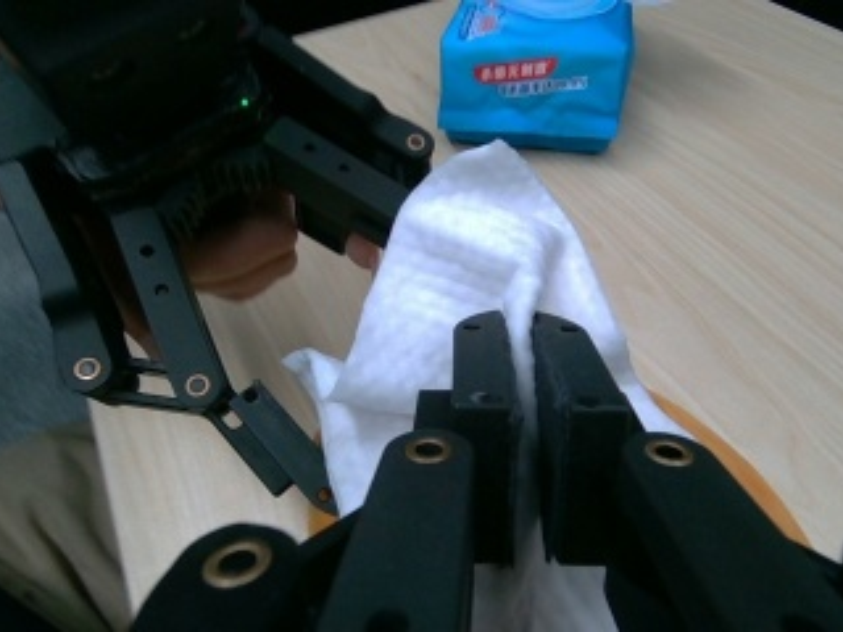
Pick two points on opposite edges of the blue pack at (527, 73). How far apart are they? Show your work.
Actual size ~ 10.8 cm
Edges: (440, 70), (627, 77)
Size in the image = sqrt((627 - 440)**2 + (77 - 70)**2) = 187 px
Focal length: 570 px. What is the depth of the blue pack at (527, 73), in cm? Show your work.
Depth = focal length * actual size / size in the image = 570 * 10.8 / 187 = 32.9 cm
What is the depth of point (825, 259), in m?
0.302
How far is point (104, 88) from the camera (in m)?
0.125
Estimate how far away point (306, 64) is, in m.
0.152
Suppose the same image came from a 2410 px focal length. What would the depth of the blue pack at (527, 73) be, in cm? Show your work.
Depth = focal length * actual size / size in the image = 2410 * 10.8 / 187 = 139.2 cm
